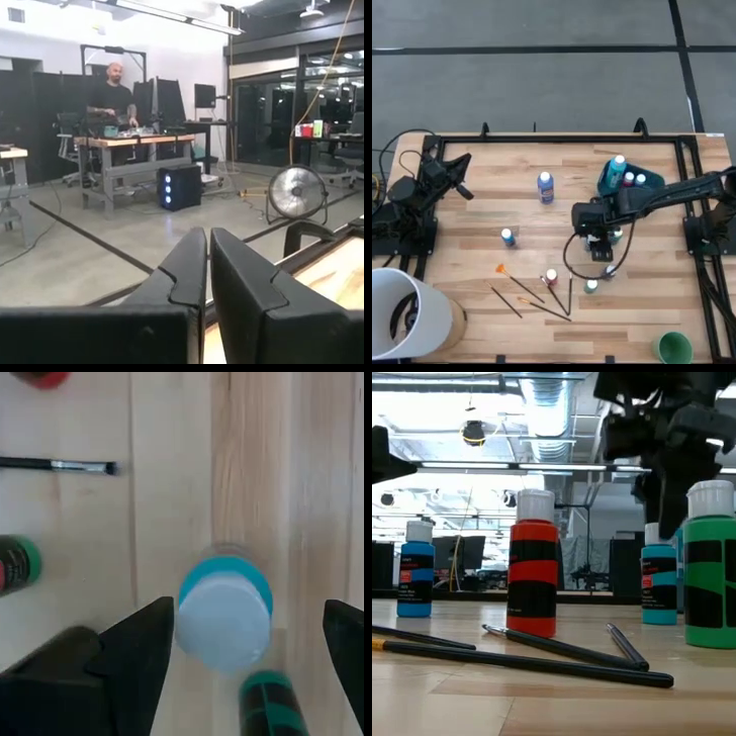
**What's the camera's distance to the spot at pixel (325, 443)?
A. 17.1cm B. 10.4cm**
A

**From the camera, how far is the teal bottle at (225, 612)?
A. 8.6cm B. 5.3cm C. 14.2cm**
A

**what's the gap in depth from the spot at pixel (358, 702) to the spot at pixel (229, 466)
A. 10.0cm B. 14.1cm**
A

**depth from camera for the spot at pixel (204, 440)
A. 18.1cm B. 11.1cm**
A

**Less than 9cm between the lens and the spot at pixel (111, 447)?
A. No B. Yes**
A

**Along the viewing direction, how far away is the spot at pixel (290, 410)?
A. 33.4cm B. 17.2cm C. 8.8cm**
B

**Tell me if the spot at pixel (323, 479) is nearer to the camera than 40cm.
A. Yes B. No**
A

